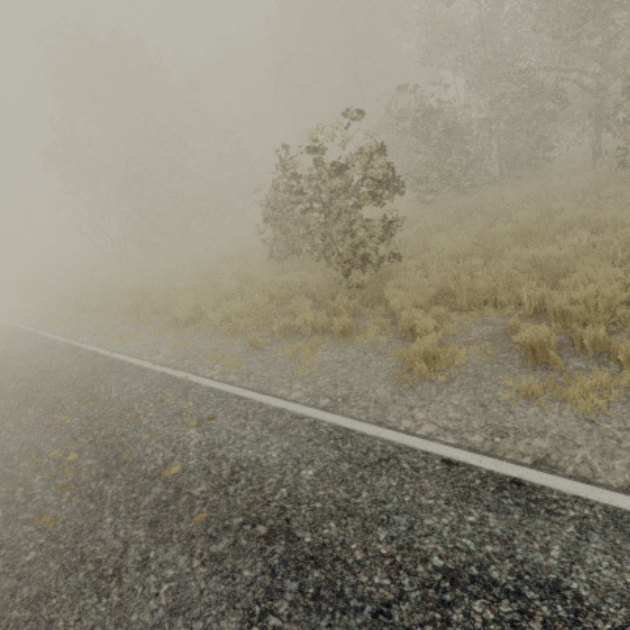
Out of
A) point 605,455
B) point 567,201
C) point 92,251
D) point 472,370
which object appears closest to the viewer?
point 605,455

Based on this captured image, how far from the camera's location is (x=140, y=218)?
75.9 feet

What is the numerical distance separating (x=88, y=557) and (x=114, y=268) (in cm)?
1949

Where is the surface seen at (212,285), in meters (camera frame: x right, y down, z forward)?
(-3.38, -1.00, 13.32)

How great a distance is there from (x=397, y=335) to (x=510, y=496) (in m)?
3.80

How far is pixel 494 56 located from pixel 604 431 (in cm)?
1622

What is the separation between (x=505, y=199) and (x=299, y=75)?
22.0 m

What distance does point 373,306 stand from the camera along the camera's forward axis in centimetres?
924

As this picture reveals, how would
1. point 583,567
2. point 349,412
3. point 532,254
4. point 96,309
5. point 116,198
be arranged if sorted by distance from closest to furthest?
point 583,567, point 349,412, point 532,254, point 96,309, point 116,198

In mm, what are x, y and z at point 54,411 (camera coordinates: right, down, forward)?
(-4485, 1627, 6909)

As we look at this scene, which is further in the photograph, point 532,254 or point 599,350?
point 532,254

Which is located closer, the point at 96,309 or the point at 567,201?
the point at 567,201

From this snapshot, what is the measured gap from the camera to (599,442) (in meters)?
4.38

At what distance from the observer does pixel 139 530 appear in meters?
4.07

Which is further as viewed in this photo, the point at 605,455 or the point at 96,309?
the point at 96,309

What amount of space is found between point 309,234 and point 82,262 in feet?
73.9

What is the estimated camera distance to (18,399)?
769 centimetres

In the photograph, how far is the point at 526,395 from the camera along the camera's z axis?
17.1 ft

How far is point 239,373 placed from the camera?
7.30 metres

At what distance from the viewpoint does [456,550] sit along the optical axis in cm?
338

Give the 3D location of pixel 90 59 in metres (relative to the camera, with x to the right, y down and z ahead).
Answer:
(-14.31, -16.34, 24.16)

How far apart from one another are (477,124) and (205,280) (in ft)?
39.3

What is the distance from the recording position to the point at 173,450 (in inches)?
205
